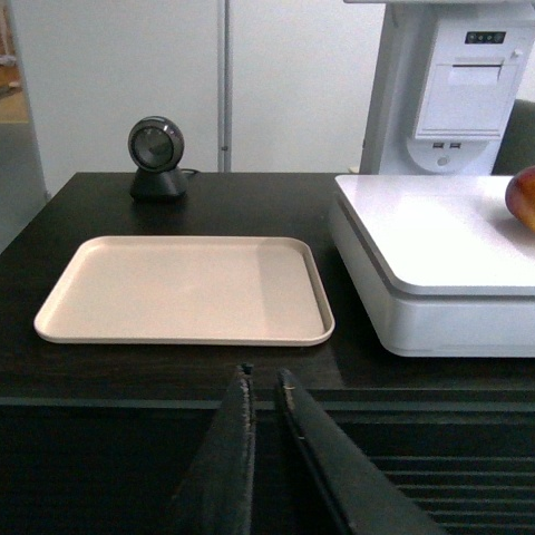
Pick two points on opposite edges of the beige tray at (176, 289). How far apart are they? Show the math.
Real size: about 30.3 cm
Opposite edges: (54, 288), (324, 292)
Size in the image = sqrt((324 - 54)^2 + (292 - 288)^2) = 270 px
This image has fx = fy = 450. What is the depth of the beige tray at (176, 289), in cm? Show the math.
Distance = focal length * real size / size in the image = 450 * 30.3 / 270 = 50.5 cm
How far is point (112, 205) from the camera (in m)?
0.744
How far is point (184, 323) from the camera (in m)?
0.464
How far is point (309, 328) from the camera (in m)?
0.454
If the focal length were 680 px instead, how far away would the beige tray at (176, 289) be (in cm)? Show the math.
Distance = focal length * real size / size in the image = 680 * 30.3 / 270 = 76.3 cm
